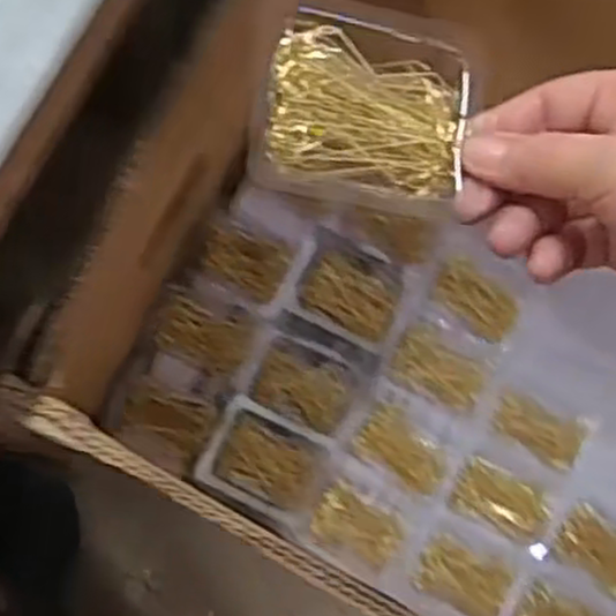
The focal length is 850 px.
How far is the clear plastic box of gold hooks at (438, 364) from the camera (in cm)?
67.8
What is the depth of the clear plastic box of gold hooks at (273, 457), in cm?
65.9
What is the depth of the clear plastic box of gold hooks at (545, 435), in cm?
68.0
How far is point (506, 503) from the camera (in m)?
0.663
